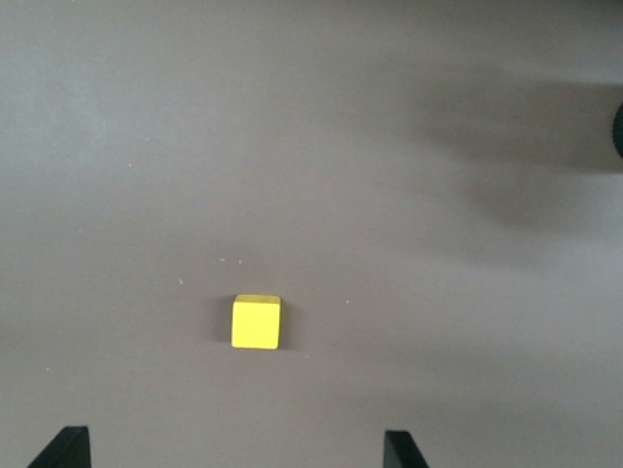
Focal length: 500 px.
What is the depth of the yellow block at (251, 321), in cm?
52.0
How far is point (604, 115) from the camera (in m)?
0.540
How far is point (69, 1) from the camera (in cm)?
54.3
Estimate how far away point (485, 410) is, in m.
0.580
